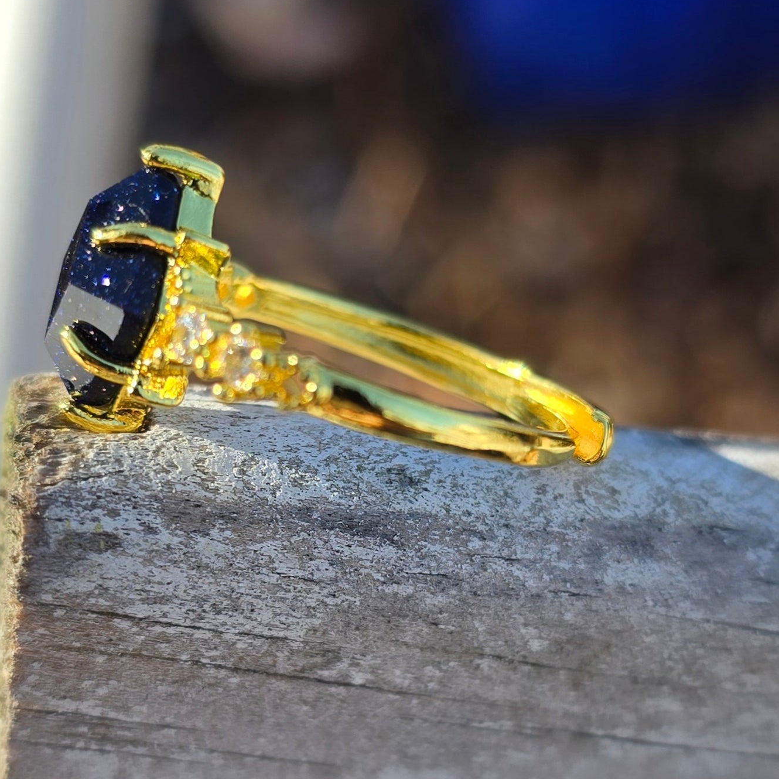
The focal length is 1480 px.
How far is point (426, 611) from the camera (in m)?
0.054
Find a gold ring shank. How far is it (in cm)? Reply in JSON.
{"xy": [426, 363], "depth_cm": 7.0}
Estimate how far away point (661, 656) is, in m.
0.054
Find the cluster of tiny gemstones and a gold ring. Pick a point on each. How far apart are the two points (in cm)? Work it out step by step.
Cluster of tiny gemstones: at (241, 359), depth ≈ 6.7 cm
Gold ring: at (242, 349), depth ≈ 6.7 cm
Difference in the image plane ≈ 0.0 cm
Depth difference = 6.7 − 6.7 = 0.0 cm
Total distance = √(difference in the image plane² + depth difference²) = √(0.0² + 0.0²) = 0.0 cm
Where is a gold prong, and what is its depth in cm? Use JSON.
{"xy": [134, 236], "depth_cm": 6.5}
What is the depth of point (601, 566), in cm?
5.4
